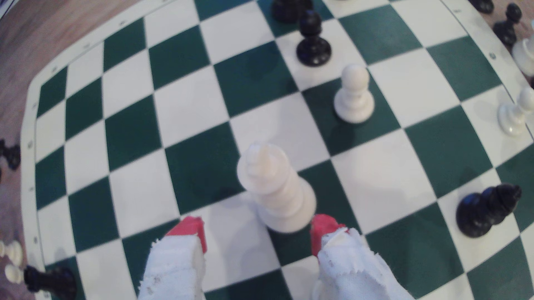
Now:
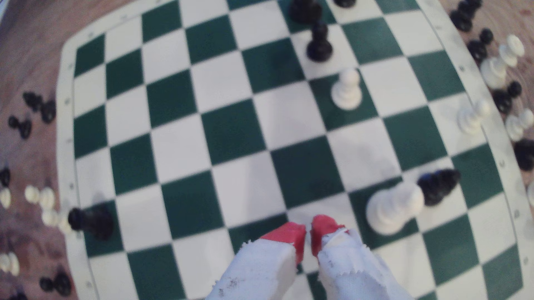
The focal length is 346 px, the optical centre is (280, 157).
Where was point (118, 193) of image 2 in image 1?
[78, 249]
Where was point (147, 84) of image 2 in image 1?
[106, 118]
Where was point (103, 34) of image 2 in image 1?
[66, 67]
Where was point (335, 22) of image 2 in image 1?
[331, 16]
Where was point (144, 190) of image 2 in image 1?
[104, 246]
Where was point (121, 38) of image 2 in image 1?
[83, 69]
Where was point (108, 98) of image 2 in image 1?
[67, 139]
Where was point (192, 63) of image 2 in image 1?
[155, 88]
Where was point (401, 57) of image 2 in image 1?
[419, 49]
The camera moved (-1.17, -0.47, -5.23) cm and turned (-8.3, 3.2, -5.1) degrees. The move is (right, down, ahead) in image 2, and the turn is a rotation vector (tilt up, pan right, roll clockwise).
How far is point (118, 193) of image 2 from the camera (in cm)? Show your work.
In image 1: (78, 249)
Lens distortion: too large to triangulate
Depth ≈ 18.5 cm
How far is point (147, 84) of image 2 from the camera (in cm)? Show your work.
In image 1: (106, 118)
Lens distortion: too large to triangulate
Depth ≈ 19.9 cm
